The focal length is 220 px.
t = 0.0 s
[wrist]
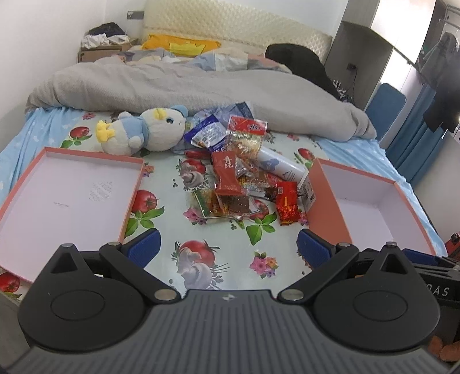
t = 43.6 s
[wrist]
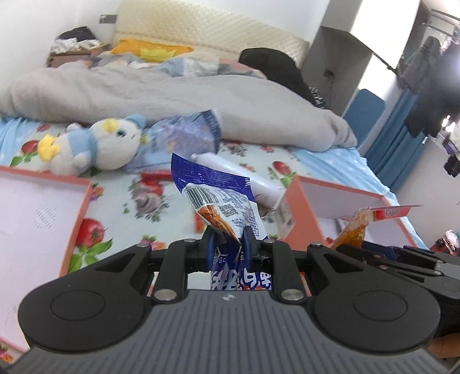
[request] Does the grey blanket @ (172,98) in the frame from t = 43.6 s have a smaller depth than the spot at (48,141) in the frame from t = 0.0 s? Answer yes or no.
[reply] no
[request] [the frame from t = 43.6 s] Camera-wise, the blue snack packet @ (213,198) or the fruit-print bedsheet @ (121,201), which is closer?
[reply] the blue snack packet
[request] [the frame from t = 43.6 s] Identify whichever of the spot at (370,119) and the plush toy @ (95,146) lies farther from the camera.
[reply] the spot at (370,119)
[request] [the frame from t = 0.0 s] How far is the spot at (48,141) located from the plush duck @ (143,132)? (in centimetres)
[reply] approx. 32.9 centimeters
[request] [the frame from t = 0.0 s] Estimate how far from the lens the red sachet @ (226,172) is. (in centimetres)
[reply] approx. 50.8 centimeters
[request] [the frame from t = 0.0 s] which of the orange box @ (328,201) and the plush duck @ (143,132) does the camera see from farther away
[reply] the plush duck
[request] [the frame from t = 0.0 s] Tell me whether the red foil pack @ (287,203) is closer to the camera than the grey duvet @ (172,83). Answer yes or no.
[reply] yes
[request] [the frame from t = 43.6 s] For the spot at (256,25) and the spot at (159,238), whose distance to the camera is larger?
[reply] the spot at (256,25)
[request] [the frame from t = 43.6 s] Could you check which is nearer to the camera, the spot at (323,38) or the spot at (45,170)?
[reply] the spot at (45,170)
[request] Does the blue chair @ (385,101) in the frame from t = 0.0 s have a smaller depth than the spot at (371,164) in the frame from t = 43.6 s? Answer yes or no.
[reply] yes
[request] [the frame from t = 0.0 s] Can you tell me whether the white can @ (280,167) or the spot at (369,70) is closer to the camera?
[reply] the white can @ (280,167)
